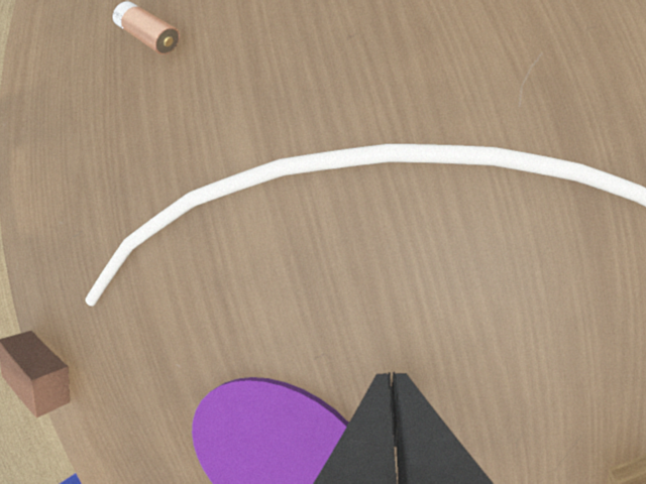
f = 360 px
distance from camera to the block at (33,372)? 16.7 centimetres
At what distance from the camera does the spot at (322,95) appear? 13.0 centimetres
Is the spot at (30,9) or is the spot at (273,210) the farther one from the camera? The spot at (30,9)
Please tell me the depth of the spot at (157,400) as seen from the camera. 16.5 centimetres
